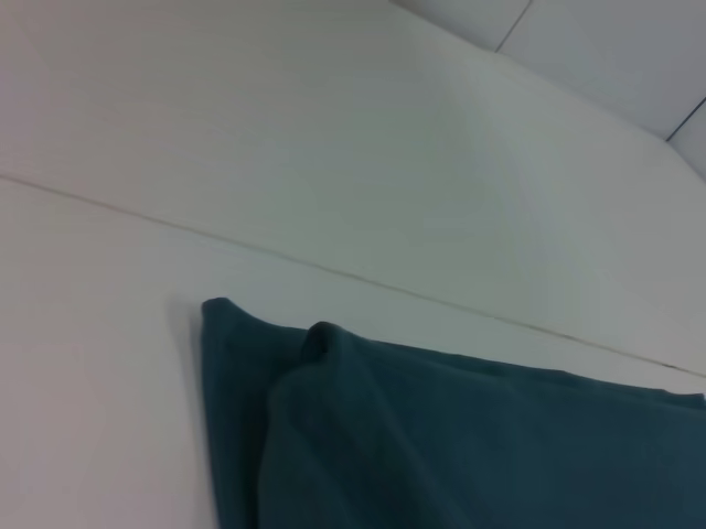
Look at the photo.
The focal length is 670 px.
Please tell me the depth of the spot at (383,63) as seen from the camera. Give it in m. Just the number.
0.707
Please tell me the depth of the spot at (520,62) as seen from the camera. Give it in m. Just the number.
1.006
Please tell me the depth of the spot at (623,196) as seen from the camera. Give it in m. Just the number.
0.804
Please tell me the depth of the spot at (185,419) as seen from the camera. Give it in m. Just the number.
0.268
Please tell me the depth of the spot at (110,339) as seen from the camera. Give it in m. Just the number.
0.277
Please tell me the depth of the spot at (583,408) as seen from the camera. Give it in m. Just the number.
0.418
